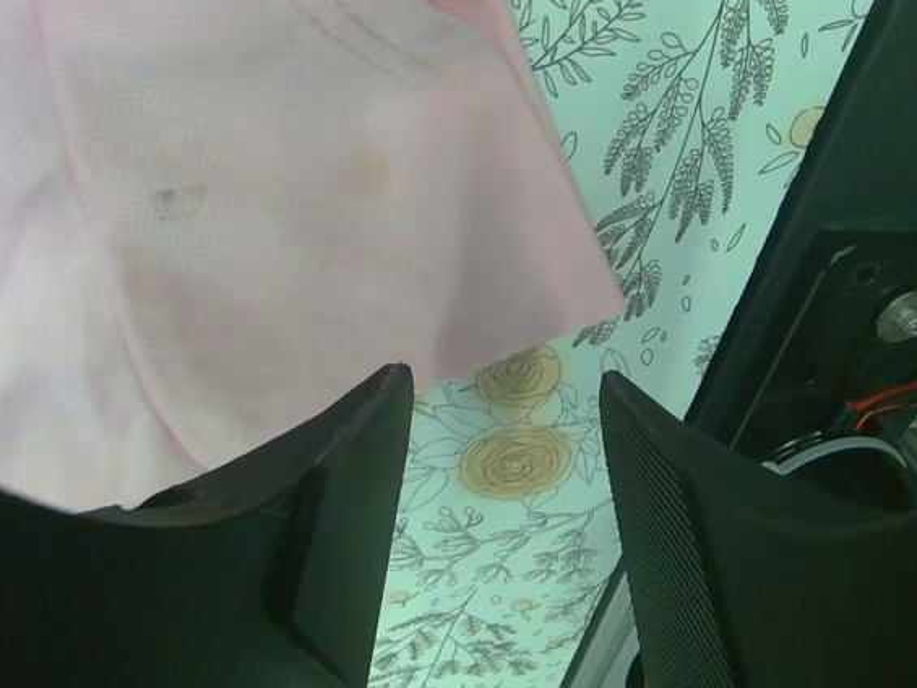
[request] Which side of the image centre has room free of the pink cloth seen at (286,177), right or left?
[reply] right
[request] Of left or right, which half of the picture contains the part of the floral cloth seen at (690,34)?
[reply] right
[request] To move the pink cloth seen at (286,177) toward the middle of the image, do I slide it left or right?
[reply] right
